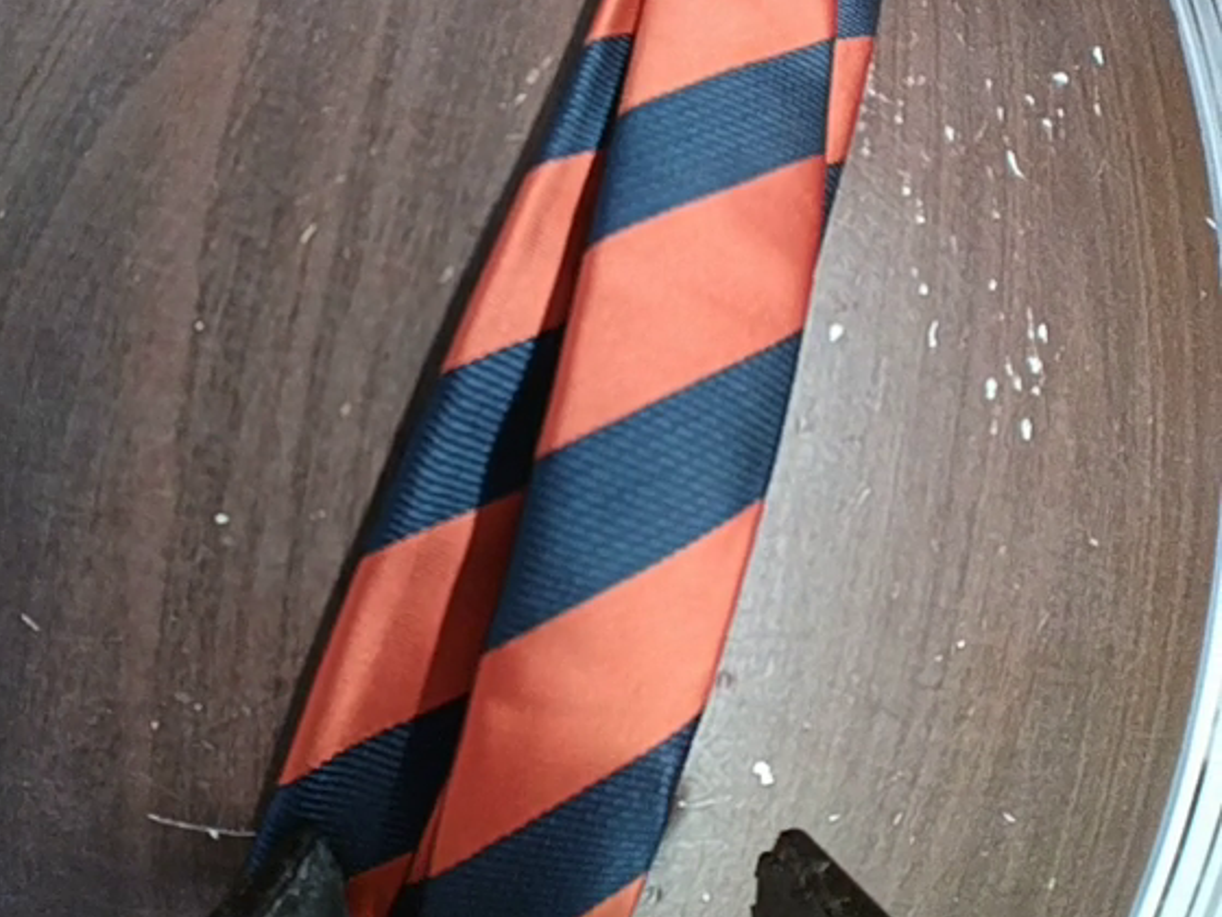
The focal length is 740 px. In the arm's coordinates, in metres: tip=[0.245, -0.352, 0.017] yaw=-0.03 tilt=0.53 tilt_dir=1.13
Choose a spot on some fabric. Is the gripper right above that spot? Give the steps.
Fabric: at (511, 686)
Where the gripper would land: (550, 872)
Offset right in the picture ~ -0.006 m
Offset up in the picture ~ 0.029 m
Picture right, in the arm's axes = (cos(yaw), sin(yaw)) = (cos(-0.03), sin(-0.03)) = (1.000, -0.030)
Picture up, in the arm's axes = (-sin(yaw), cos(yaw)) = (0.030, 1.000)
Move = offset right * picture right + offset up * picture up = -0.006 * (1.000, -0.030) + 0.029 * (0.030, 1.000) = (-0.005, 0.029) m
Target = tip + move = (0.245, -0.352) + (-0.005, 0.029) = (0.240, -0.323) m
Length of the move = sqrt((-0.005)**2 + 0.029**2) = 0.029 m
Lined up (within 0.02 m)? 0.029 >= 0.02, so no
